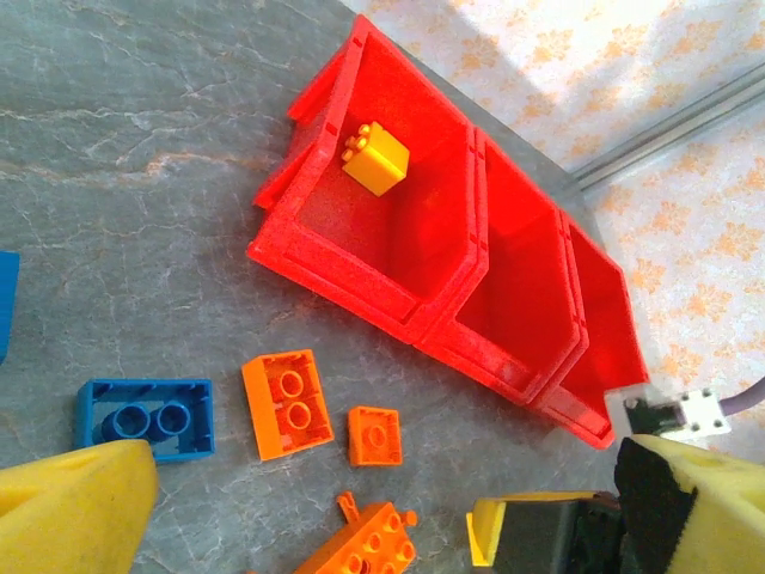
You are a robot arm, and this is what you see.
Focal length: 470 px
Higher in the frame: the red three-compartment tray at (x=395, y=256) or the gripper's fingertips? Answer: the red three-compartment tray at (x=395, y=256)
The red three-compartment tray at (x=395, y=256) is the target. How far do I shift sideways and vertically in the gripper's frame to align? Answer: right: 0.8 centimetres, then down: 5.8 centimetres
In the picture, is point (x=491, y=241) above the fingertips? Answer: yes
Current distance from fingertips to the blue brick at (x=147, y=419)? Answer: approximately 12.9 centimetres
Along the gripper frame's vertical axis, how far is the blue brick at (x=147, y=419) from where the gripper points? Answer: down: 5.4 centimetres
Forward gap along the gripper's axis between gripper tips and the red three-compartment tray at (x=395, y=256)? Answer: approximately 25.4 centimetres
